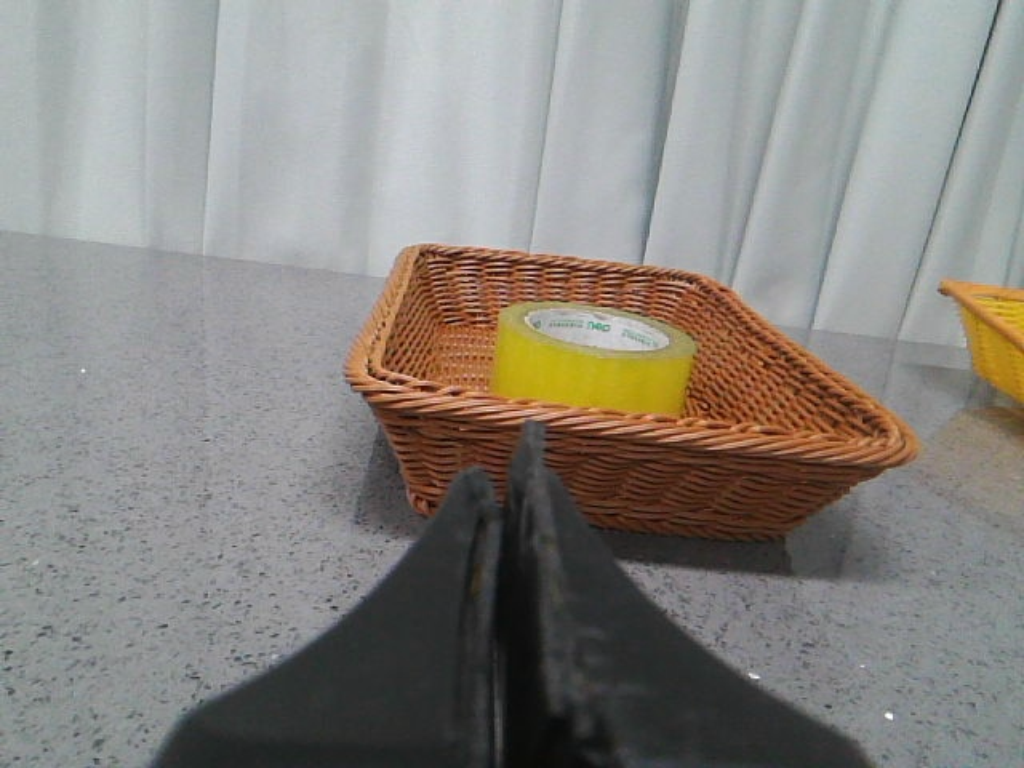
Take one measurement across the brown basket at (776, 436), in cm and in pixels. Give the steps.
Physical size ≈ 24.1 cm
Opposite edges: (345, 371), (900, 419)
Size in the image = sqrt((900 - 345)^2 + (419 - 371)^2) = 557 px
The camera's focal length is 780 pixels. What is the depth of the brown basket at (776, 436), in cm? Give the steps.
Distance from the camera = focal length * physical size / size in the image = 780 * 24.1 / 557 = 33.7 cm
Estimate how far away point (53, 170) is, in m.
0.74
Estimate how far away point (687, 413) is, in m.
0.50
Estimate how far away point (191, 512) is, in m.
0.32
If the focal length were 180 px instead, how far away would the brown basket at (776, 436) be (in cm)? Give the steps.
Distance from the camera = focal length * physical size / size in the image = 180 * 24.1 / 557 = 7.8 cm
